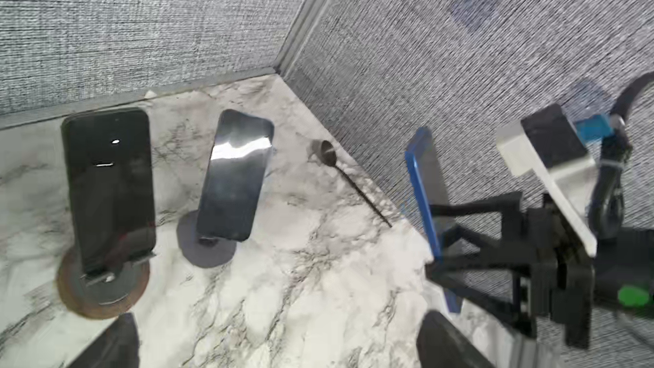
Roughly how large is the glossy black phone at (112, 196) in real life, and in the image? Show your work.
Actual size ≈ 15.0 cm
Edge pixels: (103, 111), (120, 268)
Apparent size = √((120 − 103)² + (268 − 111)²) = 158 px
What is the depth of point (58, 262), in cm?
36.8
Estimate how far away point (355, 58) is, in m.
0.767
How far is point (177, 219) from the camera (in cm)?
46.5
